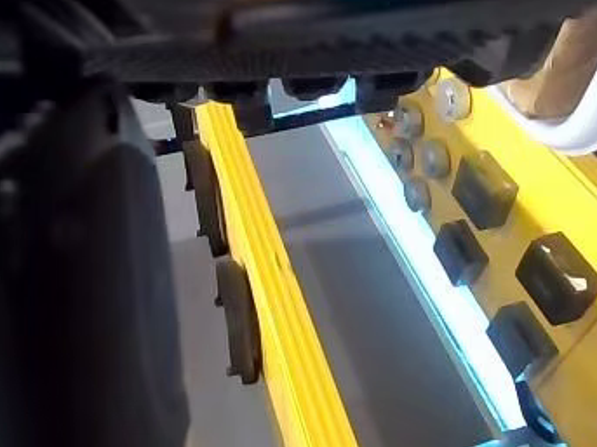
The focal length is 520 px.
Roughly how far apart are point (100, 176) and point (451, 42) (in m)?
0.046

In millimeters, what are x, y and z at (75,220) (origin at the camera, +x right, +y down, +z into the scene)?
(-24, 0, 53)

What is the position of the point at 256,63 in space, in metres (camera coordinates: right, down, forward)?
(-0.006, -0.021, 0.069)

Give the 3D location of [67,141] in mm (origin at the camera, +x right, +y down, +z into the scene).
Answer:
(-24, -8, 51)

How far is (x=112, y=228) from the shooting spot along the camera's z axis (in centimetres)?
5.9

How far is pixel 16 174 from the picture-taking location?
1.73 inches

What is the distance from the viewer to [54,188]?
4.9 cm

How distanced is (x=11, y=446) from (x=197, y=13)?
0.049 m

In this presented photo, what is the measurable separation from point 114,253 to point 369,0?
0.040 metres

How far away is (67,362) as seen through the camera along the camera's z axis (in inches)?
2.07

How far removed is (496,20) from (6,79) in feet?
0.179

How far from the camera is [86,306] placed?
55mm

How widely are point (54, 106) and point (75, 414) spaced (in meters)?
0.033

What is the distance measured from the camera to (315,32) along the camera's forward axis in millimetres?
63

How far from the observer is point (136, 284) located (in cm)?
6.4

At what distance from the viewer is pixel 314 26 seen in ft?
0.202

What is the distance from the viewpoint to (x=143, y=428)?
6.7 cm
